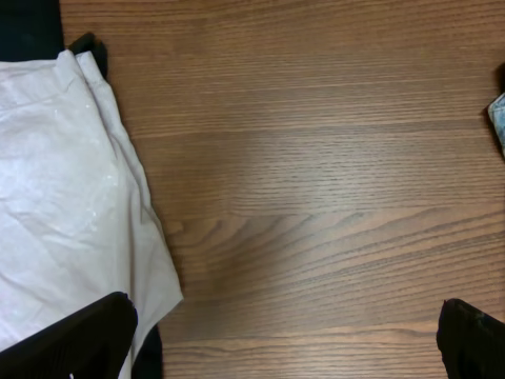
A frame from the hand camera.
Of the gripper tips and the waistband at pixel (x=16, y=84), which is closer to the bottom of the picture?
The gripper tips are nearer the bottom of the picture than the waistband at pixel (x=16, y=84).
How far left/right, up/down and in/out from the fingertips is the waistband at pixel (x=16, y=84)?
To bring the fingertips to the waistband at pixel (x=16, y=84), the gripper must move 0.256 m left, 0.021 m up and 0.258 m forward.
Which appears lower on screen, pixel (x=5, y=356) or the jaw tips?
Pixel (x=5, y=356) is lower in the frame.
